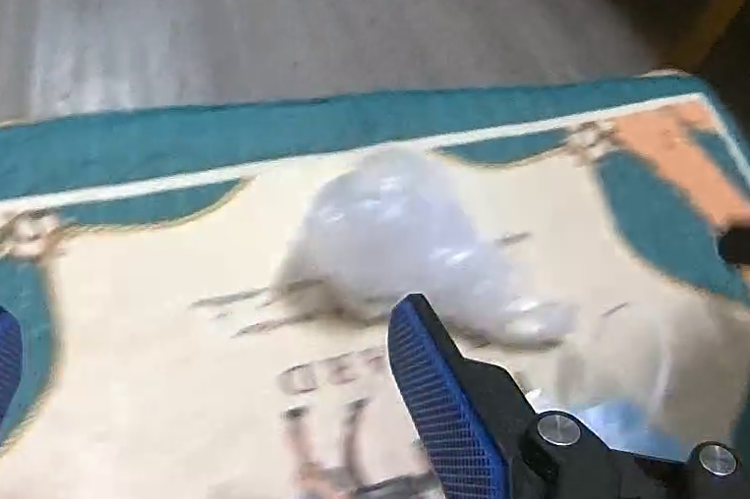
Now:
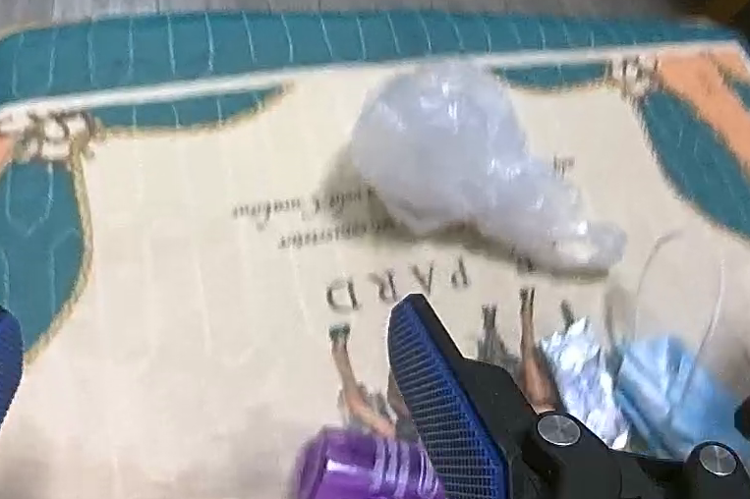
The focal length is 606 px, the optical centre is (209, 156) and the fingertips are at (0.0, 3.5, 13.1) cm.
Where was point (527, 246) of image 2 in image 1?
[476, 324]
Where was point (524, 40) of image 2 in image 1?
[478, 116]
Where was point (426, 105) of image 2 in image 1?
[371, 204]
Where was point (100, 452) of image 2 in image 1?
out of view
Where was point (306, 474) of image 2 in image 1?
out of view
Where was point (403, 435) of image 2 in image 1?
out of view
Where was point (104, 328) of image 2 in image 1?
[76, 415]
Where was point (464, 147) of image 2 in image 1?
[409, 240]
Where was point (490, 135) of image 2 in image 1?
[435, 227]
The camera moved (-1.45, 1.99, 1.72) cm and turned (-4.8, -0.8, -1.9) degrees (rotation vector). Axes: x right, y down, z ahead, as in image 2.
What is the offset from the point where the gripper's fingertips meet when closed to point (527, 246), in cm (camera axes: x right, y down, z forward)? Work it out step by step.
Match in image 1: (476, 324)
Lens distortion: too large to triangulate
Depth by eye ≈ 22.6 cm
Right of the camera ≈ 13.3 cm
Down from the camera ≈ 3.7 cm
Offset = (right, down, depth) - fingertips = (13.3, 3.7, 22.6) - (0.0, 3.5, 13.1) = (13.3, 0.2, 9.5) cm
Between the fingers? no
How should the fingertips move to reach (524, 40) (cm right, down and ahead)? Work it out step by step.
Match in image 1: (478, 116)
Lens distortion: too large to triangulate
Depth by eye ≈ 29.8 cm
Right of the camera ≈ 17.4 cm
Down from the camera ≈ -6.4 cm
Offset = (right, down, depth) - fingertips = (17.4, -6.4, 29.8) - (0.0, 3.5, 13.1) = (17.4, -9.9, 16.7) cm
Between the fingers? no
